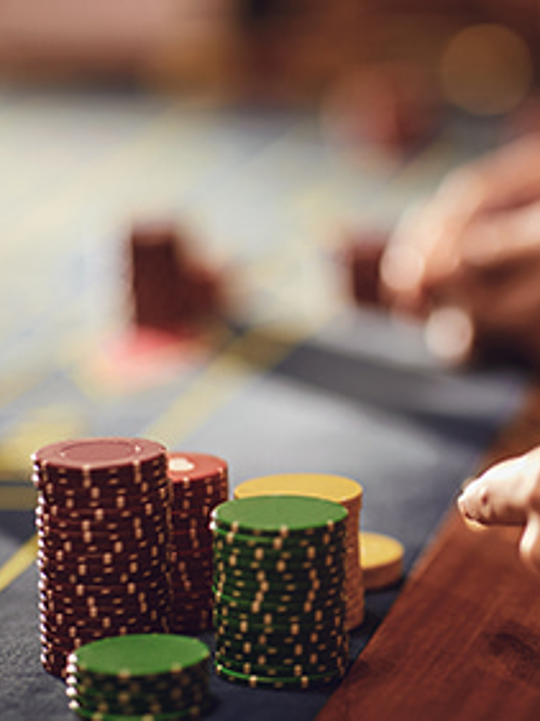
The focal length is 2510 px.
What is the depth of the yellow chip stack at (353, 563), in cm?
80.2
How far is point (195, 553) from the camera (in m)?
0.78
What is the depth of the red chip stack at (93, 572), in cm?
74.8
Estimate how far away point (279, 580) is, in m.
0.74
